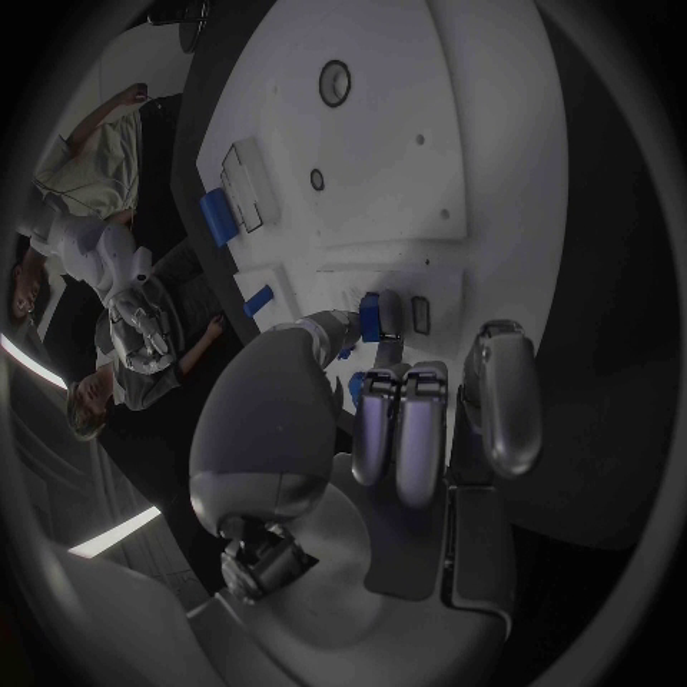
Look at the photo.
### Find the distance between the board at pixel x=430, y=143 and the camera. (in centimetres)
6.4

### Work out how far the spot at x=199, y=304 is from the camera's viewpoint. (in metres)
0.708

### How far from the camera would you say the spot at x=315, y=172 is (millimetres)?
108

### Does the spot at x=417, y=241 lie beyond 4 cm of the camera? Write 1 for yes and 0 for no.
1

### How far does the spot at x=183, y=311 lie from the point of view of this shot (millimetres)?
670

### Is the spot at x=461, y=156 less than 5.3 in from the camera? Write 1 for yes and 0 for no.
1

